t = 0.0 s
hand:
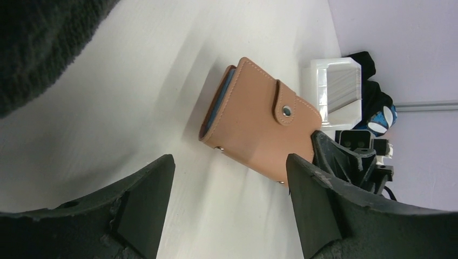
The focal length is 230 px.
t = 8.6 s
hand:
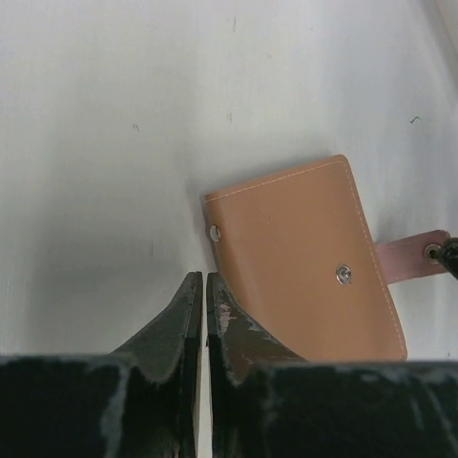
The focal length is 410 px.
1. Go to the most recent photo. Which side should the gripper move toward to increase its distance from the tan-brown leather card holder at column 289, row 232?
Left.
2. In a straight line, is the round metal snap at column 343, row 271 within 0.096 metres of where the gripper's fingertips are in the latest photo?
Yes.
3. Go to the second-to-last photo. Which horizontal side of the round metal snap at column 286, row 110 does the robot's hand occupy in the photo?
Left.
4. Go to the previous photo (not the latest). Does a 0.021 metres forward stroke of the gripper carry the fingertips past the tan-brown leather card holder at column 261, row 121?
No.
